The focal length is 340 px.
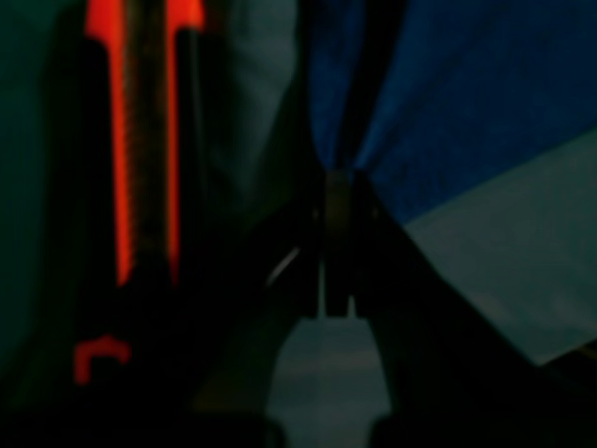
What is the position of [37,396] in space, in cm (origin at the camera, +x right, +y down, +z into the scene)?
(-9.0, 6.0, 12.6)

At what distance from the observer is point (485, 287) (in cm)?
14.9

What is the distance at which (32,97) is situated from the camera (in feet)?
0.368

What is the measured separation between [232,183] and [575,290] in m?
0.175

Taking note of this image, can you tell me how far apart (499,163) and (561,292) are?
0.078 meters

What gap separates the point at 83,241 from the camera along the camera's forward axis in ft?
0.395

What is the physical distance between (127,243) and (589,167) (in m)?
0.199

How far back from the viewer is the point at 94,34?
10.8cm

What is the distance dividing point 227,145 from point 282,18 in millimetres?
47

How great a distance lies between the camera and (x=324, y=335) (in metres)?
0.141

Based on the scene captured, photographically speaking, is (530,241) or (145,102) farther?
(530,241)

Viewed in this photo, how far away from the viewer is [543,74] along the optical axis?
5.09 inches

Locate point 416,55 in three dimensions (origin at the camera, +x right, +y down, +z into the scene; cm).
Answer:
(4.3, -6.2, 12.0)

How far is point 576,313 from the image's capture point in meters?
0.159

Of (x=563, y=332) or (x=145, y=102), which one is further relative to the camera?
(x=563, y=332)

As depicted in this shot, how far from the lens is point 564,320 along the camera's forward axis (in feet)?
0.522

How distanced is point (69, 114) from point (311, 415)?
0.144 meters

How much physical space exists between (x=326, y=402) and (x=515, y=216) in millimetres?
119

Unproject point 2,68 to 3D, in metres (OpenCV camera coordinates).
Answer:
(-0.087, -0.046, 0.110)

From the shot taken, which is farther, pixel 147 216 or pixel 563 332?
pixel 563 332

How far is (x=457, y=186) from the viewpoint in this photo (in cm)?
13.5
